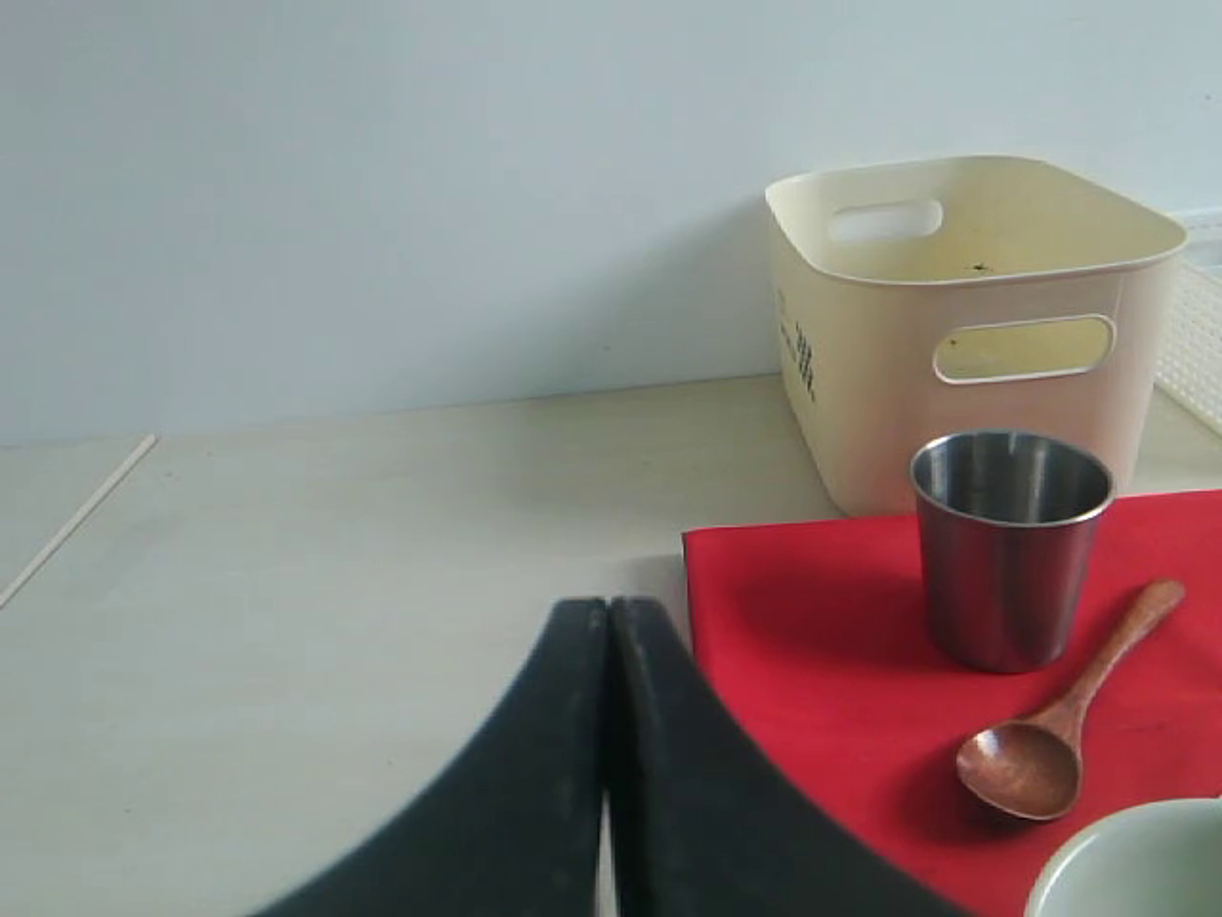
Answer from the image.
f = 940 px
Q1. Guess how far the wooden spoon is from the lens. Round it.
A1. Its depth is about 33 cm.

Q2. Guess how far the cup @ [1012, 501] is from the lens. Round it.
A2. Its depth is about 40 cm.

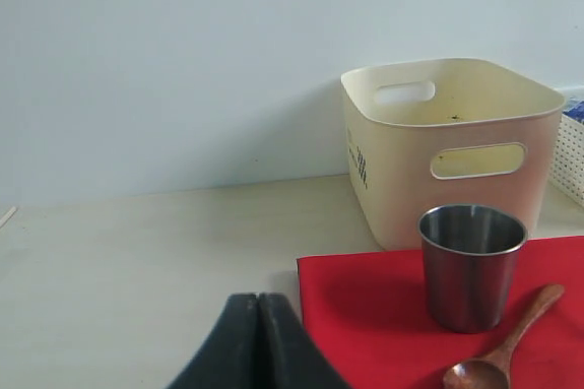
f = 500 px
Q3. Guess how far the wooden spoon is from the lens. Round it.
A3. Its depth is about 33 cm.

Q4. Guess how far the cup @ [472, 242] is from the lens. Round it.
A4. Its depth is about 40 cm.

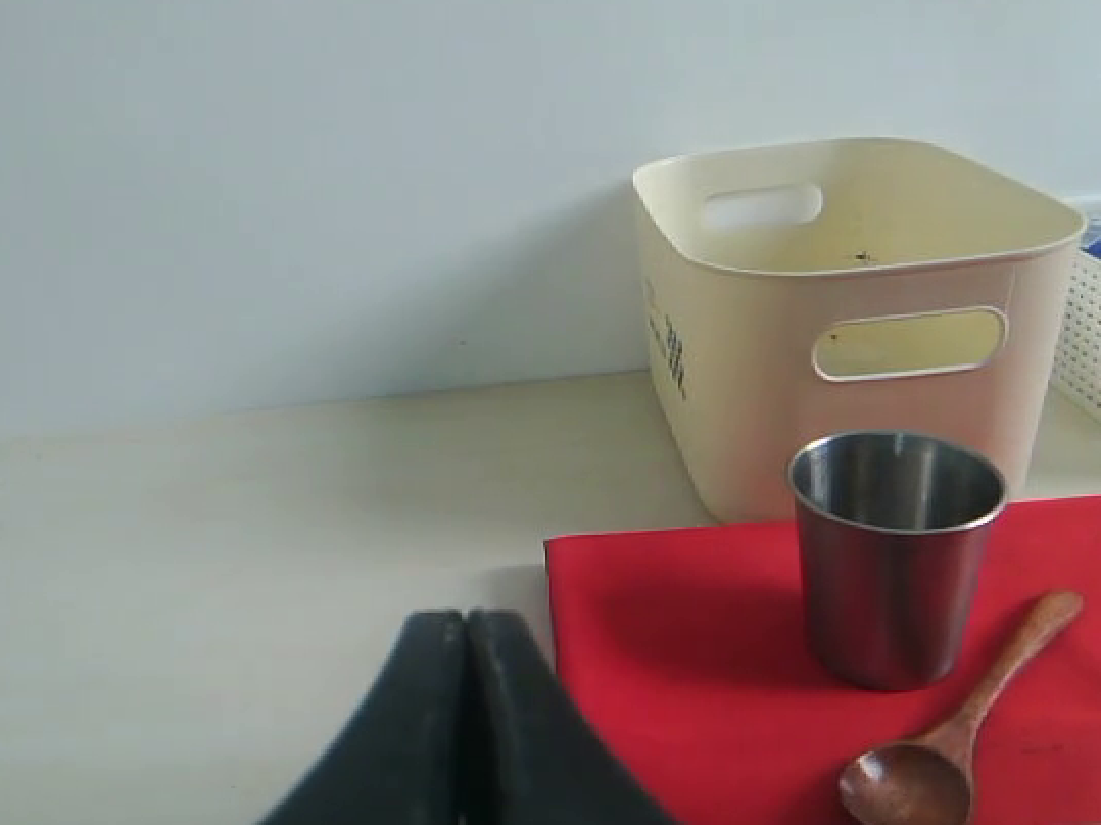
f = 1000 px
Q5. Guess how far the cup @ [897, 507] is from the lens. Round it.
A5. Its depth is about 40 cm.

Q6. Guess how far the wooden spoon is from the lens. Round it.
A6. Its depth is about 33 cm.

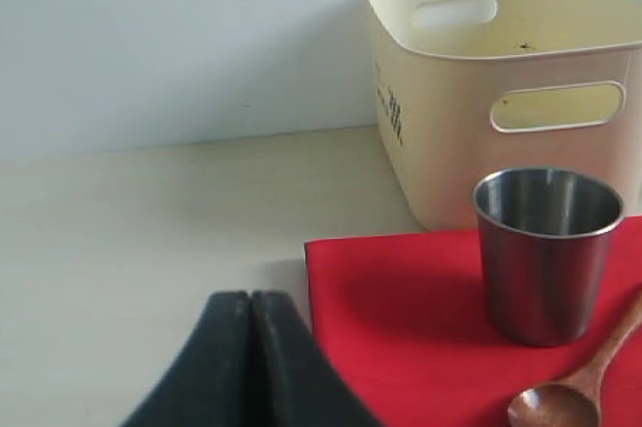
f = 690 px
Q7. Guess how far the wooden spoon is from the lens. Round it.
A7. Its depth is about 33 cm.

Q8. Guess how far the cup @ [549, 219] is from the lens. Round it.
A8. Its depth is about 40 cm.

